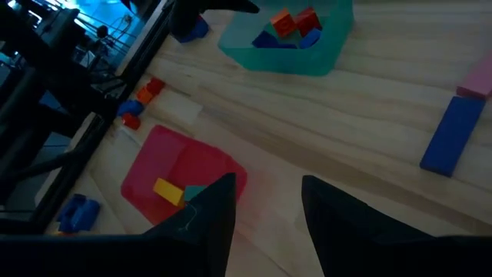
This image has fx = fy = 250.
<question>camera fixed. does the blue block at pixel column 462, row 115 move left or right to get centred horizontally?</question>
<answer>Left</answer>
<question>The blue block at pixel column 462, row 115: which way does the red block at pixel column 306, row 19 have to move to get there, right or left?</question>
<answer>Right</answer>
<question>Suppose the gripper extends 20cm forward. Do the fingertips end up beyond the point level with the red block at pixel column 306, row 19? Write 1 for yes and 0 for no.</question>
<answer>0</answer>
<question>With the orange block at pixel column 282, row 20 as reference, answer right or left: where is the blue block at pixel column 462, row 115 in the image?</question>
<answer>Right</answer>
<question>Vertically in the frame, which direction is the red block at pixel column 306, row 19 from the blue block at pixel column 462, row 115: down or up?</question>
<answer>Up</answer>
